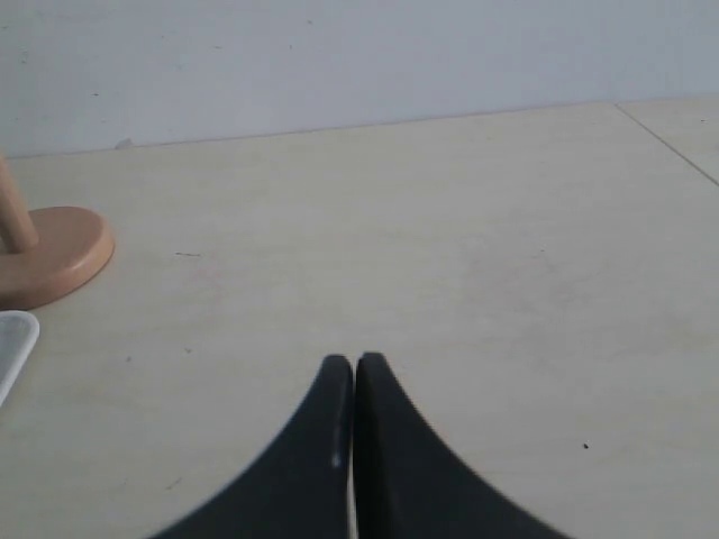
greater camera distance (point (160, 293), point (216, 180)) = point (216, 180)
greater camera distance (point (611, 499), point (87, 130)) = point (87, 130)
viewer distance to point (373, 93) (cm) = 64.0
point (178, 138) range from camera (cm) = 65.6
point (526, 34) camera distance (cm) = 61.2
